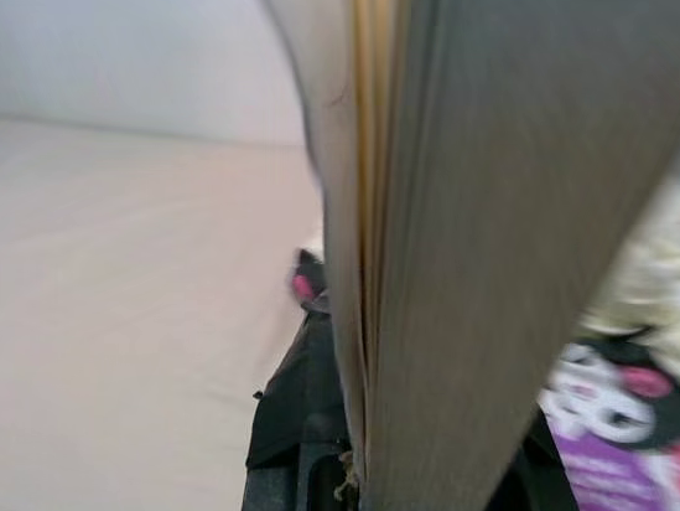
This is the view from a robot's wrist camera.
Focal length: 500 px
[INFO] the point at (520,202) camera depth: 6.0 cm
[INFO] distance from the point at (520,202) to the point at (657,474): 39.6 cm
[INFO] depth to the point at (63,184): 93.7 cm
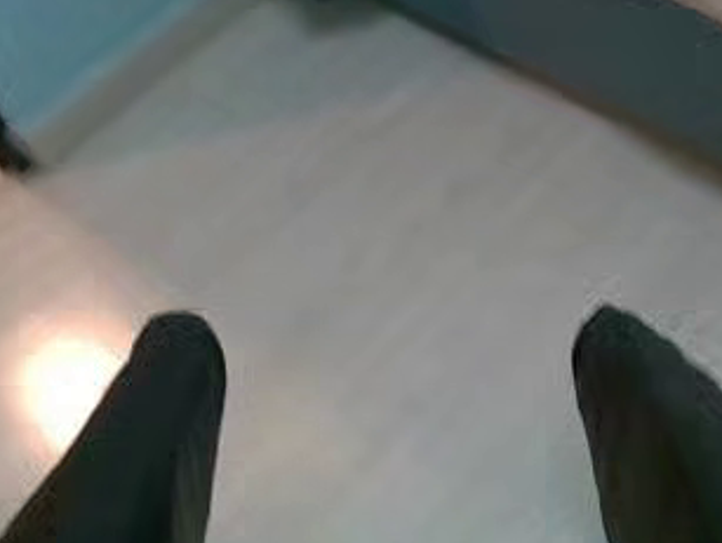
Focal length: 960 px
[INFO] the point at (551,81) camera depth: 106.4 cm
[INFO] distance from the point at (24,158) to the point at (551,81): 62.7 cm
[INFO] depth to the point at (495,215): 98.8 cm
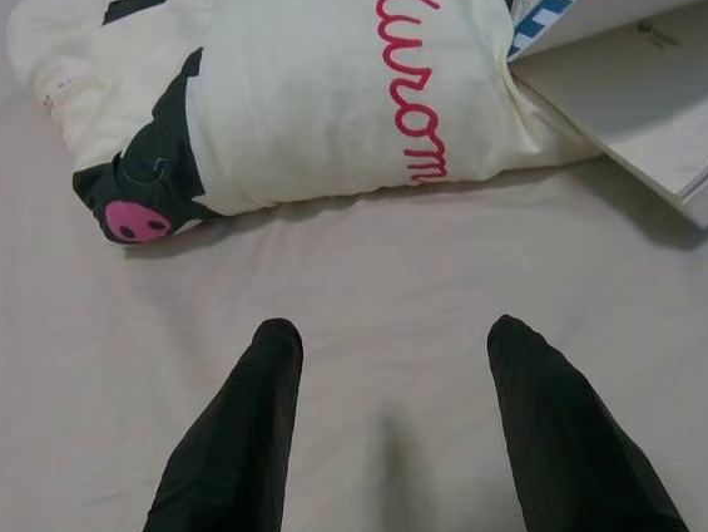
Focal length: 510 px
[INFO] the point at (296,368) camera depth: 10.2 cm
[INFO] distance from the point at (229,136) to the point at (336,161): 5.7 cm
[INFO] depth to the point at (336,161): 27.1 cm
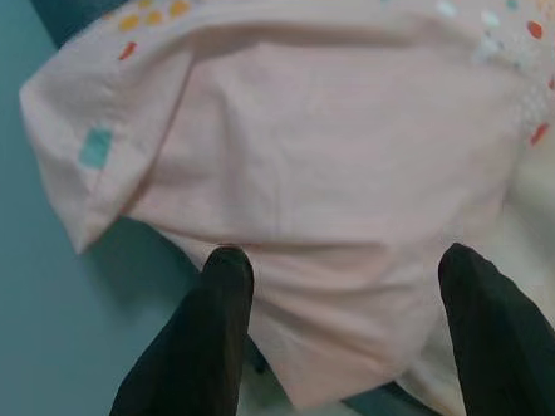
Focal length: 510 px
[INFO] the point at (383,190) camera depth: 35.8 cm
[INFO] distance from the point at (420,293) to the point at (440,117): 13.2 cm
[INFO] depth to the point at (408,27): 37.3 cm
